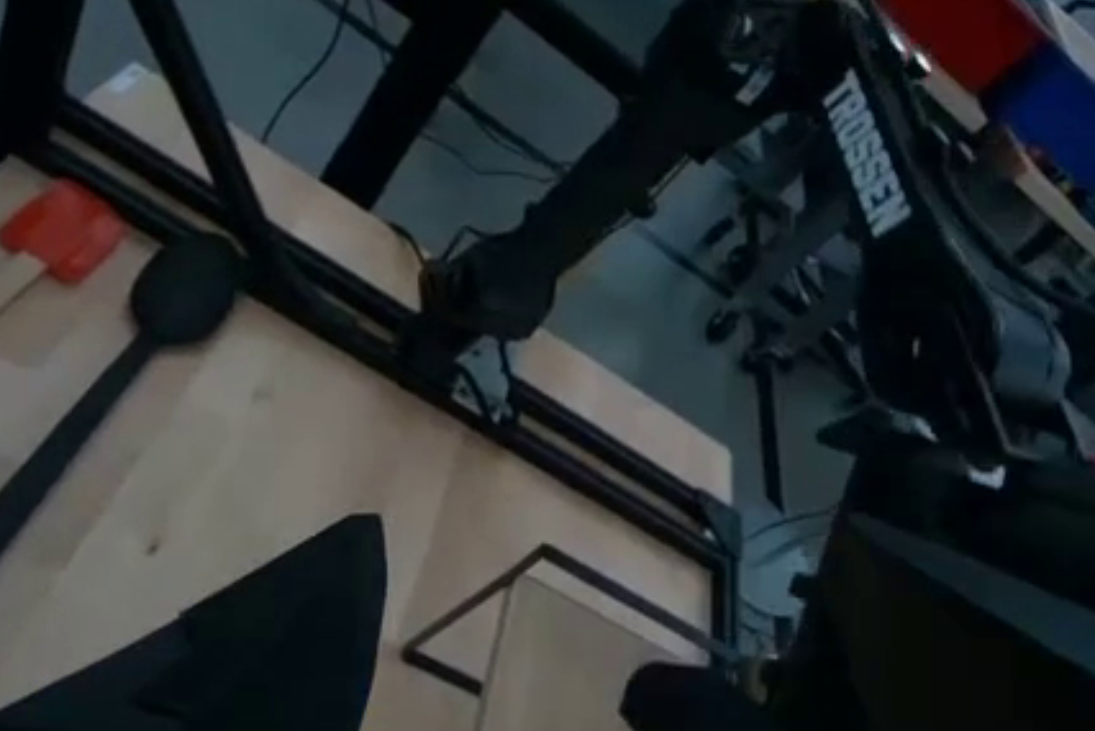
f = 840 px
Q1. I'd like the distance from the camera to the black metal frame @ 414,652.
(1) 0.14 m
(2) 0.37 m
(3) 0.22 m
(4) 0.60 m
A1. (4)

